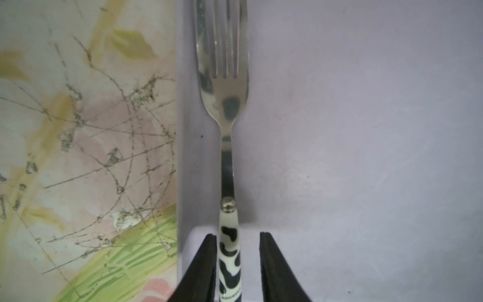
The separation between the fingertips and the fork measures 3.2 inches.
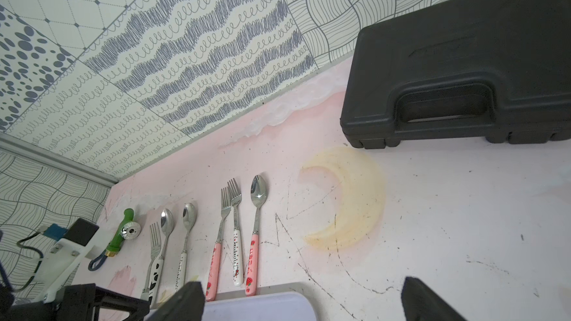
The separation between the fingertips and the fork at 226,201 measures 14.3 inches.
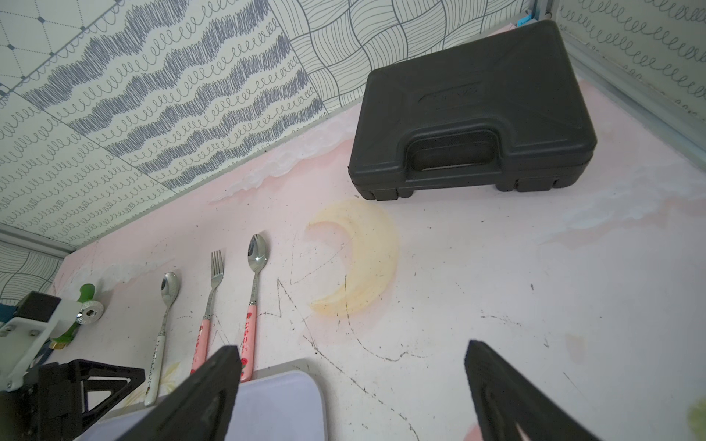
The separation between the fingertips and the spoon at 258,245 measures 12.2 inches.
